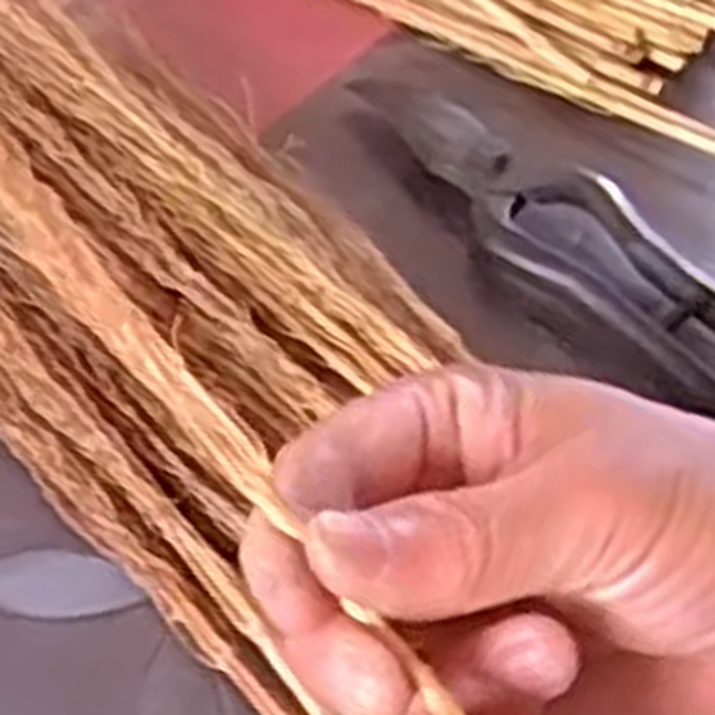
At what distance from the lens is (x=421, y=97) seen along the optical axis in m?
0.482

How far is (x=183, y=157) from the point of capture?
421 mm

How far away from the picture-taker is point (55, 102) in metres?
0.437

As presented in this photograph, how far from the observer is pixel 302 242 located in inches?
15.83

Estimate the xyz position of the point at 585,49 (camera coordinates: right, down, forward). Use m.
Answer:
(0.081, -0.109, 0.496)

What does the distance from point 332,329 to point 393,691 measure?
0.180 metres

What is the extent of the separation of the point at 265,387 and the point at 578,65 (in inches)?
7.27

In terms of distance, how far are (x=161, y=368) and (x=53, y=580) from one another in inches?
2.38

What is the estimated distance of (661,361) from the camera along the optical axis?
0.405 metres

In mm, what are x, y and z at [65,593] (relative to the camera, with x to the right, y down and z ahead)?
(-73, 58, 360)

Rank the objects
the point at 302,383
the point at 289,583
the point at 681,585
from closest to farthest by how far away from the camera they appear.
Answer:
the point at 289,583 < the point at 681,585 < the point at 302,383

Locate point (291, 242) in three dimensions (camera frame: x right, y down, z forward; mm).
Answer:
(-19, -33, 401)

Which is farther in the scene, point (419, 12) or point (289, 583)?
point (419, 12)

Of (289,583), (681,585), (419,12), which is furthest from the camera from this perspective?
(419,12)

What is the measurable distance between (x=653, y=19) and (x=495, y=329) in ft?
0.443

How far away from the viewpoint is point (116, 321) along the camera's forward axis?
392mm

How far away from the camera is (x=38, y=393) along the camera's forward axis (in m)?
0.383

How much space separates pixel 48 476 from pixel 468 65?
23.0 centimetres

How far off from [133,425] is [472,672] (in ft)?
0.536

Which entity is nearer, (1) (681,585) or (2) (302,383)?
(1) (681,585)

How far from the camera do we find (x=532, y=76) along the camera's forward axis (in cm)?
49.6

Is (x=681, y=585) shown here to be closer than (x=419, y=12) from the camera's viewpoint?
Yes

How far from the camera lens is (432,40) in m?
0.516
